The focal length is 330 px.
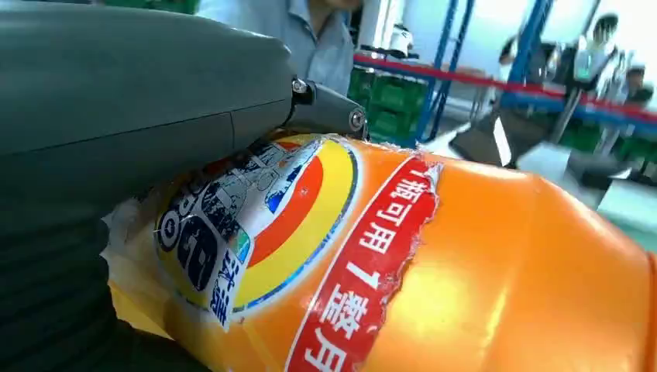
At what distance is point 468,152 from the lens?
2.343ft
